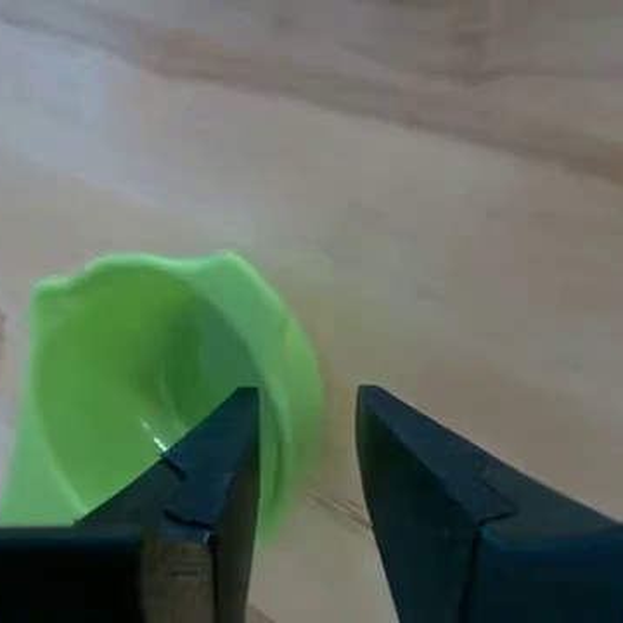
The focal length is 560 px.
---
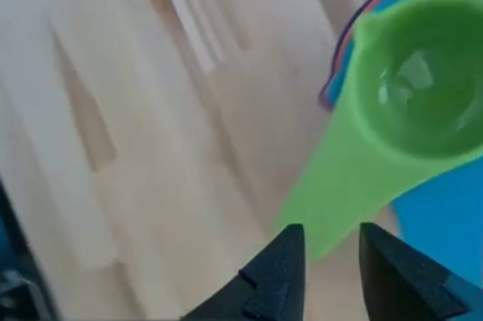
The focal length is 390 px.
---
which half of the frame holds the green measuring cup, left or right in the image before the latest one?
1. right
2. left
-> 2
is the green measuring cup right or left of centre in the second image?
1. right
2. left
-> 1
